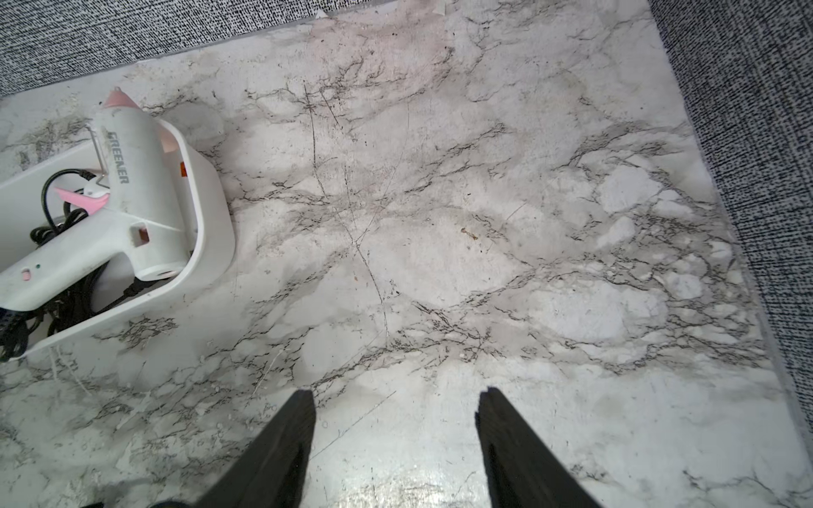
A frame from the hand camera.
Measured from the fingertips in the gripper frame, the white glue gun lies 8.3 in to the left, 0.1 in up and 5.7 in forward.
